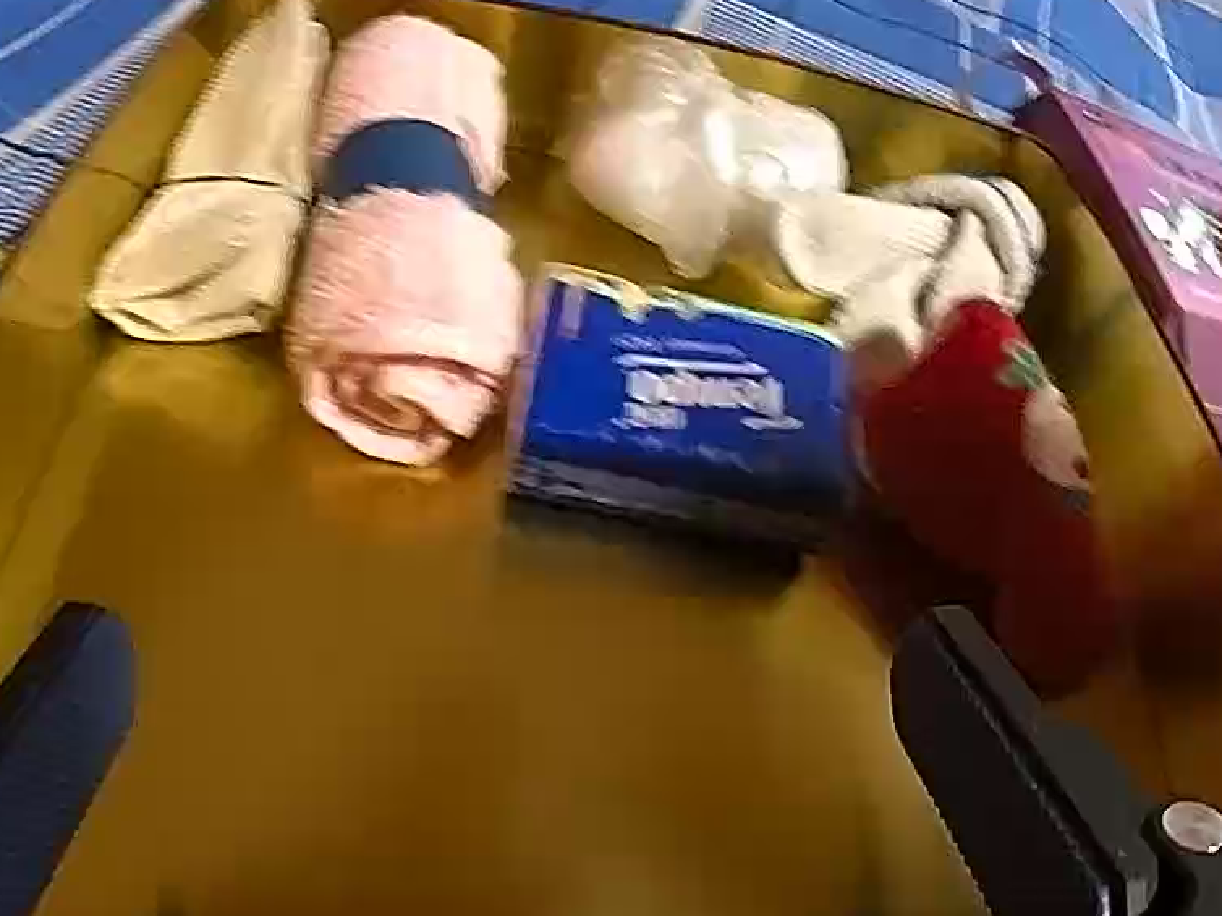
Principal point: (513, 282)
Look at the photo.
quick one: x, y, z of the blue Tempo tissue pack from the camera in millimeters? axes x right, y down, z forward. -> [35, 17, 209]
